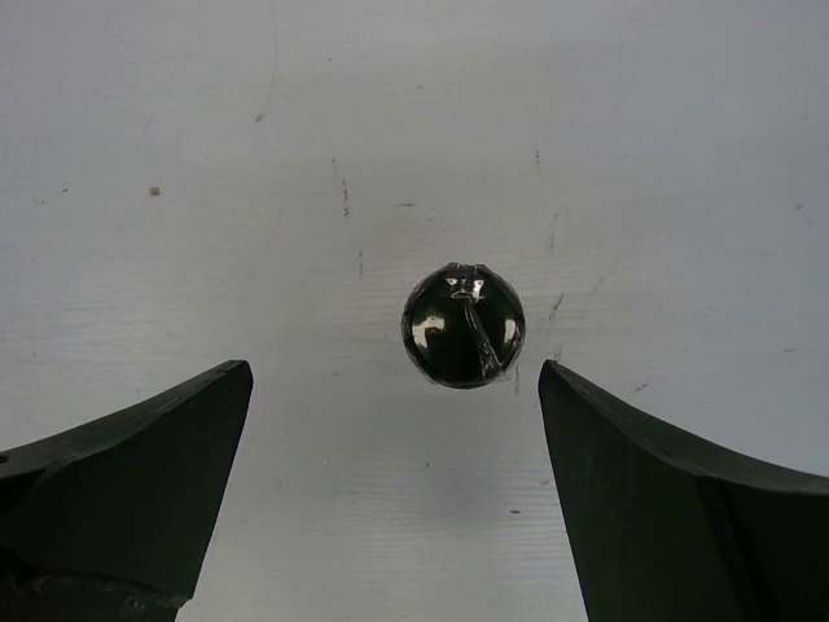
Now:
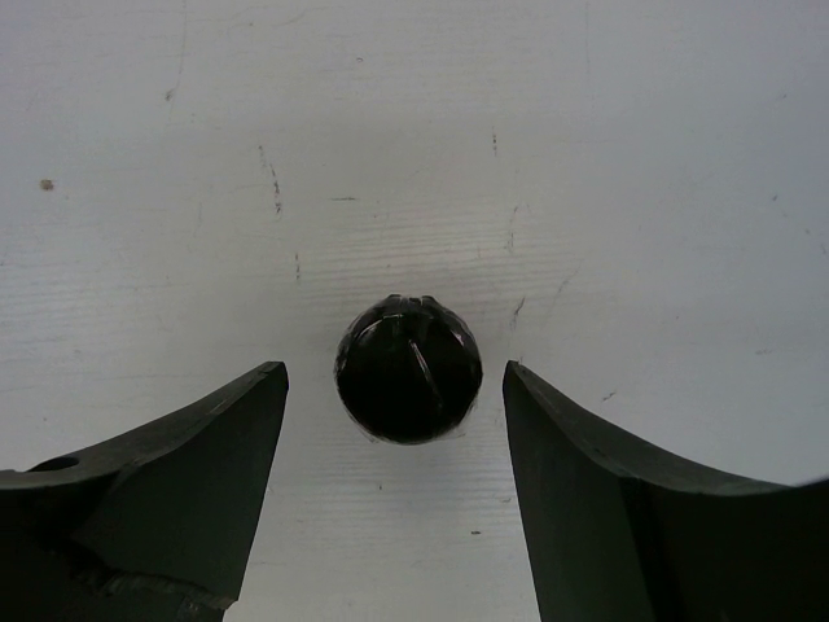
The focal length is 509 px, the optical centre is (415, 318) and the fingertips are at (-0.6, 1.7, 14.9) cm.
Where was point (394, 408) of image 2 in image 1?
[451, 355]
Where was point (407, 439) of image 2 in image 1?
[463, 381]
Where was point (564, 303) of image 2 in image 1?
[599, 300]
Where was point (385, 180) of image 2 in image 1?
[439, 189]
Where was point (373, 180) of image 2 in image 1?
[429, 189]
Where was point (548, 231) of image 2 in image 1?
[585, 235]
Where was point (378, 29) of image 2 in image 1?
[437, 62]
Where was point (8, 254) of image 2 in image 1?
[118, 249]
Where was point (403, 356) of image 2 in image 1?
[459, 315]
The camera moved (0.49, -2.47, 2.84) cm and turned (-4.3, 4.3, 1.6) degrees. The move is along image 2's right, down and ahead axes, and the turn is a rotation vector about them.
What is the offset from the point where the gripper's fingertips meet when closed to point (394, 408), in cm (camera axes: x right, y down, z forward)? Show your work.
Same point in image 1: (451, 355)
Lens distortion: small
Corrected for the turn = (451, 355) rotated by (4.3, -4.3, -1.6) degrees = (413, 316)
Disparity in y = 316 − 408 = -92 px
Pixels from centre = 316 − 318 = -2 px
Depth = (focal length × move down − pixels from centre × move ahead) ÷ disparity = (509 × (-2.47) − (-2) × 2.84) ÷ (-92) = (-1257.23 − (-5.68)) ÷ (-92) = -1251.55 ÷ (-92) = 13.6 cm
Right of the camera = (x − centre x) × depth ÷ focal length = (394 − 415) × 13.6 ÷ 509 = -0.6 cm
Down from the camera = (y − centre y) × depth ÷ focal length = (408 − 318) × 13.6 ÷ 509 = 2.4 cm
From the fingertips = (right, down, depth) − fingertips = (-0.6, 2.4, 13.6) − (-0.6, 1.7, 14.9) = (0.0, 0.7, -1.3) cm
Between the fingers? yes
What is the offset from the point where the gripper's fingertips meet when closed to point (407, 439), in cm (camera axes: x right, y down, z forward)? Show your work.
Same point in image 1: (463, 381)
Lens distortion: small
Corrected for the turn = (463, 381) rotated by (4.3, -4.3, -1.6) degrees = (426, 341)
Disparity in y = 341 − 439 = -98 px
Pixels from centre = 341 − 318 = 23 px
Depth = (focal length × move down − pixels from centre × move ahead) ÷ disparity = (509 × (-2.47) − 23 × 2.84) ÷ (-98) = (-1257.23 − 65.32) ÷ (-98) = -1322.55 ÷ (-98) = 13.5 cm
Right of the camera = (x − centre x) × depth ÷ focal length = (407 − 415) × 13.5 ÷ 509 = -0.2 cm
Down from the camera = (y − centre y) × depth ÷ focal length = (439 − 318) × 13.5 ÷ 509 = 3.2 cm
From the fingertips = (right, down, depth) − fingertips = (-0.2, 3.2, 13.5) − (-0.6, 1.7, 14.9) = (0.4, 1.5, -1.4) cm
Between the fingers? yes
